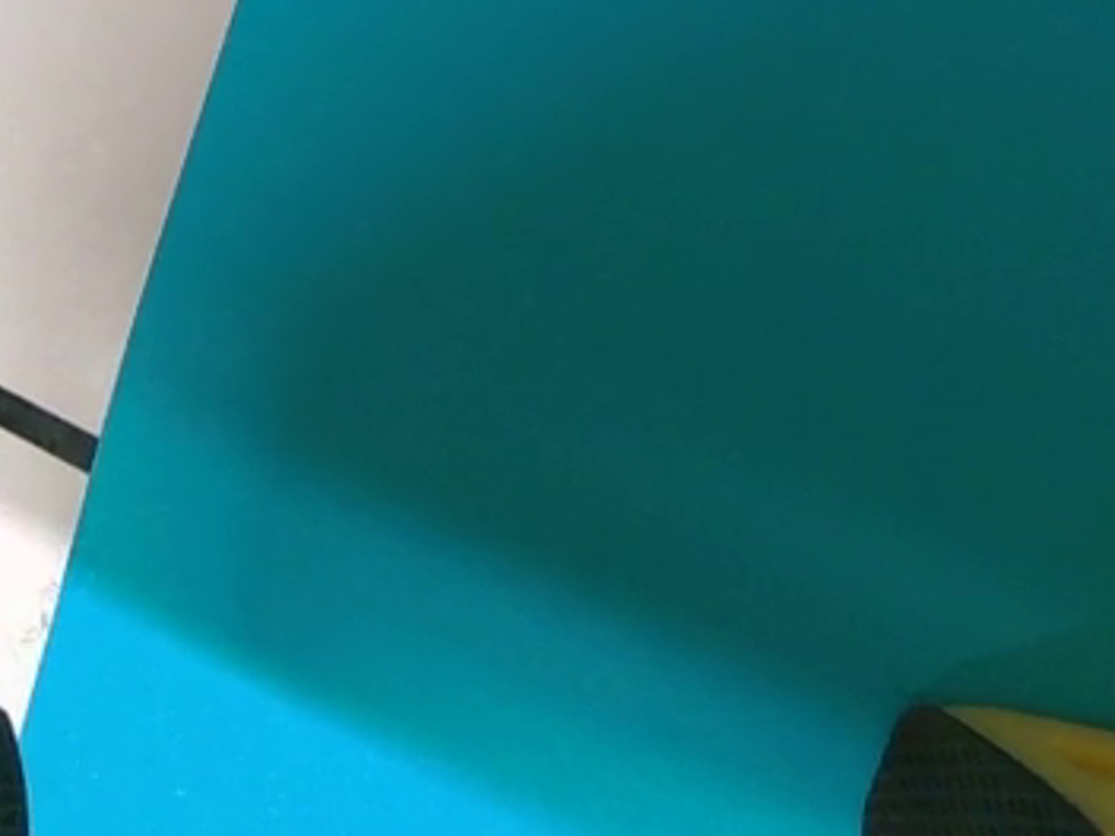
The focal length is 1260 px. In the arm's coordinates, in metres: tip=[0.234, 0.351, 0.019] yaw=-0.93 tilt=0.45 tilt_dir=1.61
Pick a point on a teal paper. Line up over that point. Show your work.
Teal paper: pixel (809, 245)
Where the gripper would land: (509, 702)
Error right in the image ≈ 0.022 m
Error up in the image ≈ 0.040 m
Image right, in the arm's axes = (cos(yaw), sin(yaw)) = (cos(-0.93), sin(-0.93)) = (0.598, -0.802)
Image up, in the arm's axes = (-sin(yaw), cos(yaw)) = (0.802, 0.598)
Move = error right × image right + error up × image up = 0.022 × (0.598, -0.802) + 0.040 × (0.802, 0.598) = (0.045, 0.006) m
Target = tip + move = (0.234, 0.351) + (0.045, 0.006) = (0.279, 0.357) m
Length of the move = √(0.045² + 0.006²) = 0.045 m
Lined up before moving (within 0.02 m)? 0.045 ≥ 0.02, so no
